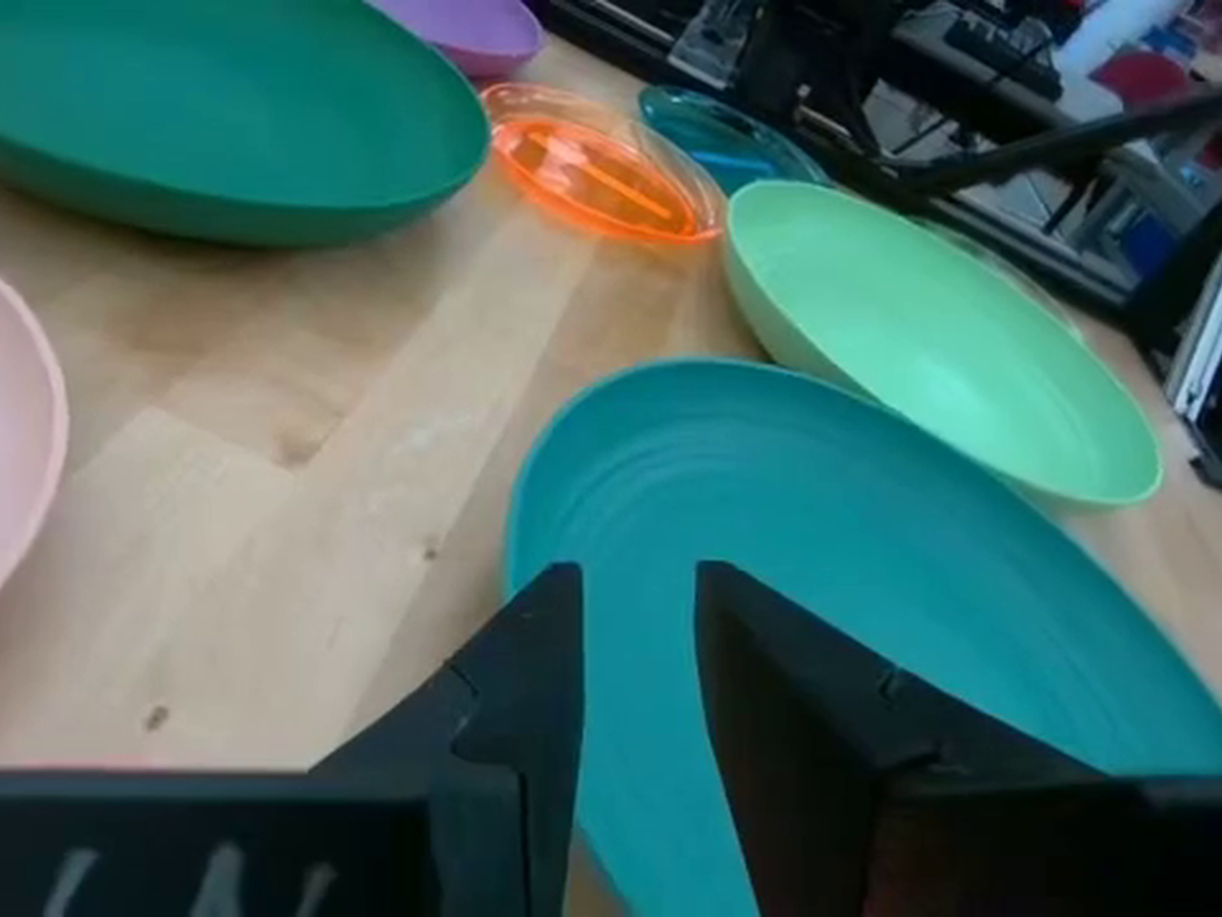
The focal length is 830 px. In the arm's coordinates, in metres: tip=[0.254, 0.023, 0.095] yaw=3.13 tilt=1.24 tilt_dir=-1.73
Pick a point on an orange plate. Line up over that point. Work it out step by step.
Orange plate: pixel (594, 166)
Where the gripper would land: (418, 910)
Gap right in the image ≈ 0.044 m
Gap up in the image ≈ 0.407 m
Image right, in the arm's axes = (cos(yaw), sin(yaw)) = (cos(3.13), sin(3.13)) = (-1.000, 0.012)
Image up, in the arm's axes = (-sin(yaw), cos(yaw)) = (-0.012, -1.000)
Move = gap right * image right + gap up * image up = 0.044 * (-1.000, 0.012) + 0.407 * (-0.012, -1.000) = (-0.049, -0.406) m
Goal = tip + move = (0.254, 0.023) + (-0.049, -0.406) = (0.205, -0.383) m
Length of the move = sqrt((-0.049)^2 + (-0.406)^2) = 0.409 m
Lined up to begin with (within 0.02 m)? 0.409 >= 0.02, so no
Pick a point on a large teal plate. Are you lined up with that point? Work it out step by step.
Large teal plate: pixel (260, 123)
Where the gripper would land: (418, 910)
Gap right in the image ≈ -0.120 m
Gap up in the image ≈ 0.309 m
Image right, in the arm's axes = (cos(yaw), sin(yaw)) = (cos(3.13), sin(3.13)) = (-1.000, 0.012)
Image up, in the arm's axes = (-sin(yaw), cos(yaw)) = (-0.012, -1.000)
Move = gap right * image right + gap up * image up = -0.120 * (-1.000, 0.012) + 0.309 * (-0.012, -1.000) = (0.116, -0.310) m
Goal = tip + move = (0.254, 0.023) + (0.116, -0.310) = (0.370, -0.287) m
Length of the move = sqrt(0.116^2 + (-0.310)^2) = 0.331 m
Lined up (within 0.02 m)? 0.331 >= 0.02, so no
